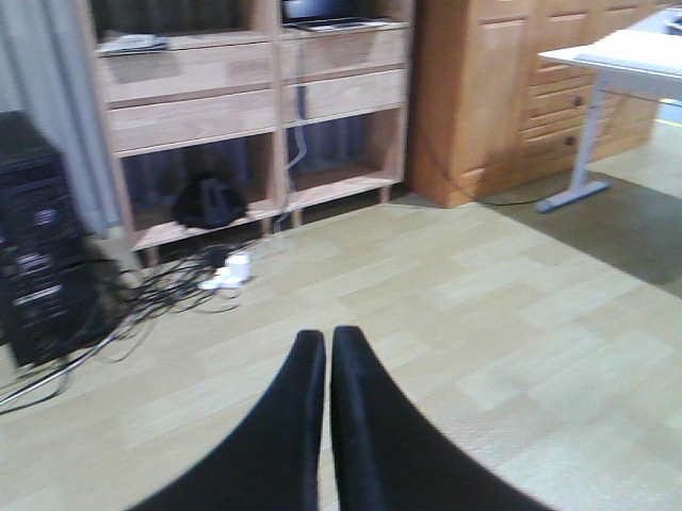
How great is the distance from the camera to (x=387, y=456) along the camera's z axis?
0.069 m

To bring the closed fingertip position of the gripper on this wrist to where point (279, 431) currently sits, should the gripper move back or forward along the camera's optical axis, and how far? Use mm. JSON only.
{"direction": "back", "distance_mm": 45}

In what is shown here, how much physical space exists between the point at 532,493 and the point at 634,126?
245.6 cm

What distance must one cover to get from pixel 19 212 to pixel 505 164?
1.927 metres

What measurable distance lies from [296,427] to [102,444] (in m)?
1.340

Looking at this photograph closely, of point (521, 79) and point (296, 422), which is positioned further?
point (521, 79)

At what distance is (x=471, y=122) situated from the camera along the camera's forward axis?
2.175 metres

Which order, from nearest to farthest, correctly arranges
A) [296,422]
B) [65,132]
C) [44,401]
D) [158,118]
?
[296,422], [44,401], [158,118], [65,132]

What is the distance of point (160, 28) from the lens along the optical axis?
1.898 m

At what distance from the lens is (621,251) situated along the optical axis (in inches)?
77.19

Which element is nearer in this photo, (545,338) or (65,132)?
(545,338)

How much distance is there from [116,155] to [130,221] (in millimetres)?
273

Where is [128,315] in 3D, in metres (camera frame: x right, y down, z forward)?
(-0.630, 0.263, 1.663)

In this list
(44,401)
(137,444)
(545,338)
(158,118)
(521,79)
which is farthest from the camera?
(521,79)

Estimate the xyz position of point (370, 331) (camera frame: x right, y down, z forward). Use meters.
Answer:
(0.123, 0.297, 1.569)

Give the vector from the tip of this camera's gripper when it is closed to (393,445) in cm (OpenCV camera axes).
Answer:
(0.9, -0.1, -4.8)

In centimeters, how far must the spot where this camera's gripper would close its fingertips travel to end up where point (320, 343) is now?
1.5

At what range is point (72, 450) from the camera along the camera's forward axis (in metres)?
1.210

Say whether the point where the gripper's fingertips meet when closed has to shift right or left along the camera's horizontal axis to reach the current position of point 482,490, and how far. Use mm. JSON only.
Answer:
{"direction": "right", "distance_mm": 17}

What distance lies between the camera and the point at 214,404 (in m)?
1.324

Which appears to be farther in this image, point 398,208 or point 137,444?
point 398,208

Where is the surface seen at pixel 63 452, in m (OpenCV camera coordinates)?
(-0.602, 0.502, 1.205)

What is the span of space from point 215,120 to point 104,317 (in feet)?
2.354

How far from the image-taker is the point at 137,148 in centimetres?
167.8

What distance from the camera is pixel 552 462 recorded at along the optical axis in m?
1.156

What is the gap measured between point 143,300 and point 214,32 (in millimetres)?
916

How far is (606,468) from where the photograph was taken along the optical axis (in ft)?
3.728
